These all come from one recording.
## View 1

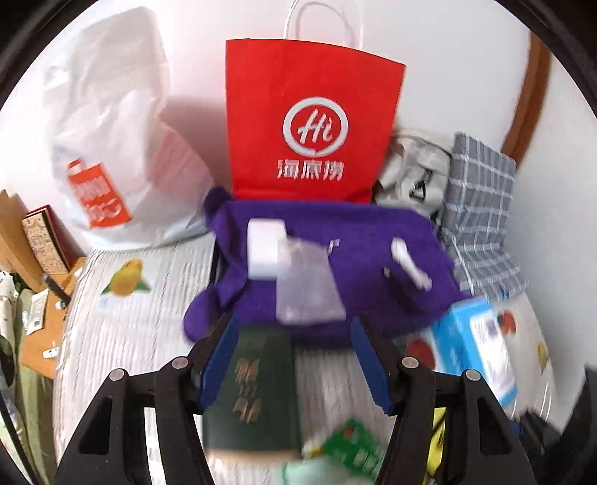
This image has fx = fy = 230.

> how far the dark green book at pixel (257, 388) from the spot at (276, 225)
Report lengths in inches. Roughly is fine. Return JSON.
{"answer_in": 8}
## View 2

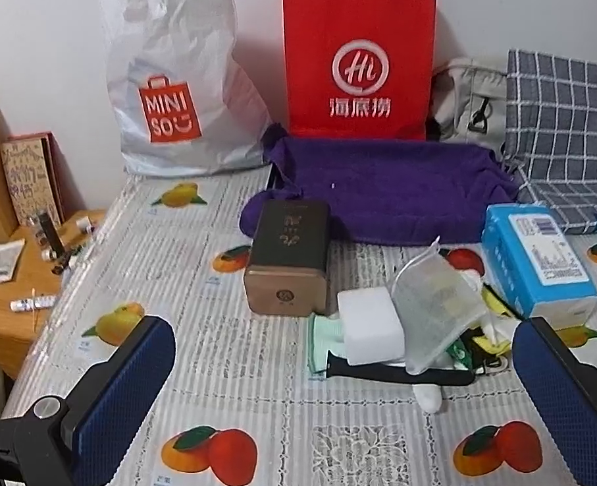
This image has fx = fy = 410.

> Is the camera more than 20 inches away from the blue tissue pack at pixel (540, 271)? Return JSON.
{"answer": false}
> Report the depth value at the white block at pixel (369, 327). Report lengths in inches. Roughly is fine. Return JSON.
{"answer_in": 13}
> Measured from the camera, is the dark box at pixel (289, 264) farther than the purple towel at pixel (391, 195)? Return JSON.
{"answer": false}
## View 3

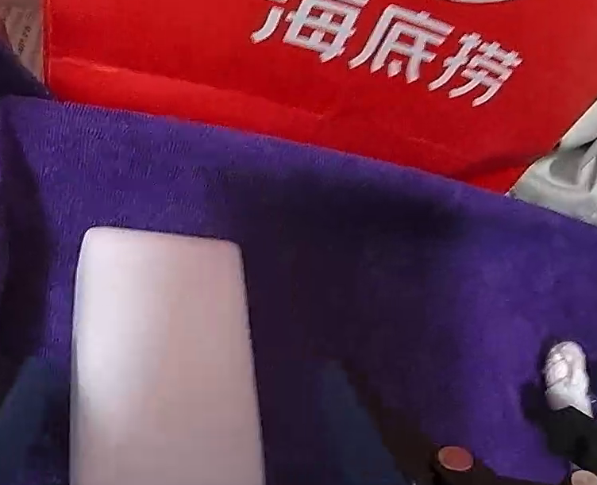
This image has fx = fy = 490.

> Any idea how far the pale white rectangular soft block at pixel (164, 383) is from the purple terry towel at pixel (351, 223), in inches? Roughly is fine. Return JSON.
{"answer_in": 4}
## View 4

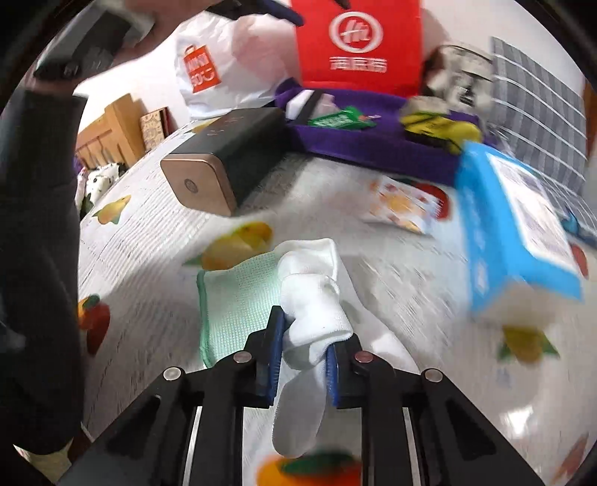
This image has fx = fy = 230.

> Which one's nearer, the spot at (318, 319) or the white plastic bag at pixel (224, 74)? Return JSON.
{"answer": "spot at (318, 319)"}
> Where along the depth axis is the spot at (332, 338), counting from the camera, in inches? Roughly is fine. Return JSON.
{"answer_in": 4}
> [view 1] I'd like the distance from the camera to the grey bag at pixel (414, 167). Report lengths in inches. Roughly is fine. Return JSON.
{"answer_in": 13}
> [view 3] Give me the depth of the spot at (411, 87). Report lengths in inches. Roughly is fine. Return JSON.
{"answer_in": 7}
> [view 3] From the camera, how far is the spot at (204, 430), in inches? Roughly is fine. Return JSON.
{"answer_in": 5}
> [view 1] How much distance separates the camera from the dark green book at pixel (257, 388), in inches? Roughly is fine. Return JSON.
{"answer_in": 6}
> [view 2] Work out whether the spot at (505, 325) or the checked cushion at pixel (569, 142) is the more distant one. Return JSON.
{"answer": "checked cushion at pixel (569, 142)"}
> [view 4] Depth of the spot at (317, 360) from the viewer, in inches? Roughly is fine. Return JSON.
{"answer_in": 4}
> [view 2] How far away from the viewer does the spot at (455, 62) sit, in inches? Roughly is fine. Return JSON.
{"answer_in": 22}
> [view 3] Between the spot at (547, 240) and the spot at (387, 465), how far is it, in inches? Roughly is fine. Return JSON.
{"answer_in": 8}
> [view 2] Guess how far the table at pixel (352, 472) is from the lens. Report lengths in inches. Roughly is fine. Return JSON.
{"answer_in": 11}
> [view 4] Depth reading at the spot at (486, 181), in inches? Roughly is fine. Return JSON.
{"answer_in": 5}
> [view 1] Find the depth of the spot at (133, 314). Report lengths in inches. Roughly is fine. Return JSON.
{"answer_in": 9}
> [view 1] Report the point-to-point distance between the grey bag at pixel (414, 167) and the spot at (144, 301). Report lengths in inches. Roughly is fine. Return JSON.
{"answer_in": 18}
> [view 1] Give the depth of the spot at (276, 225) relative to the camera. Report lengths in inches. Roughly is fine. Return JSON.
{"answer_in": 12}
